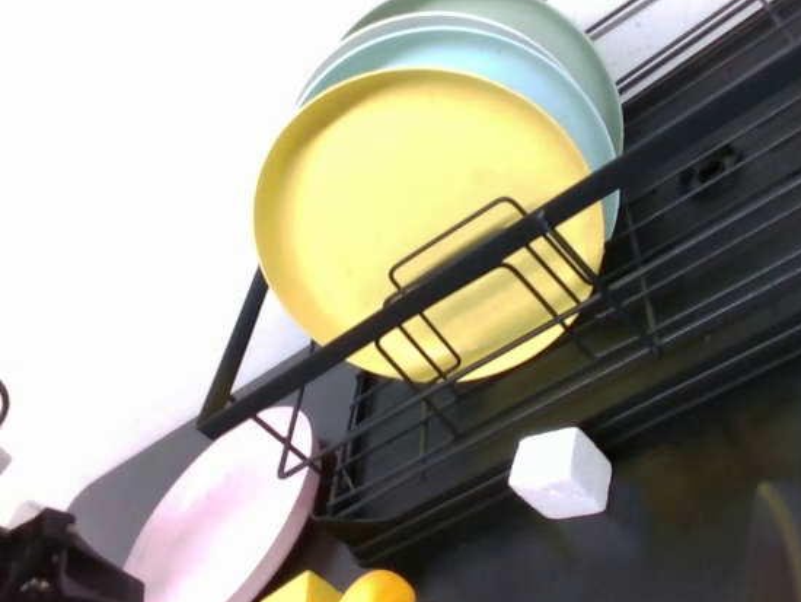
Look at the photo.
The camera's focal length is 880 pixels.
> If this photo were rotated 90 degrees clockwise, would the small white block at pixel (561, 473) end up nearer the top or bottom?
bottom
> From the viewpoint of someone looking out from the camera, is the rack at pixel (772, 177) on their left or right?
right
> If the image were rotated a full 360 degrees, which side would the rack at pixel (772, 177) be on, left or right?
right
